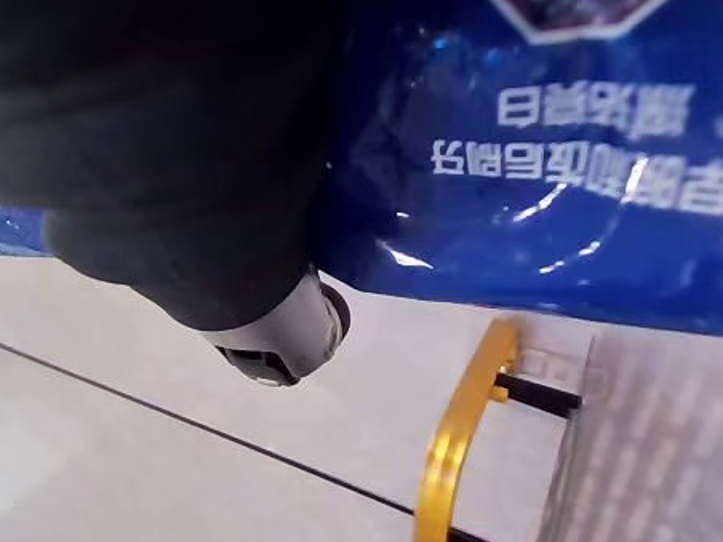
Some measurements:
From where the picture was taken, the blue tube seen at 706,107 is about 5.6 cm away.
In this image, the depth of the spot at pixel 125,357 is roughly 45.5 cm.
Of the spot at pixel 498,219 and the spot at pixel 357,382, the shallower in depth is the spot at pixel 498,219.
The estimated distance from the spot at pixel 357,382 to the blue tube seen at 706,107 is 32.4 cm.
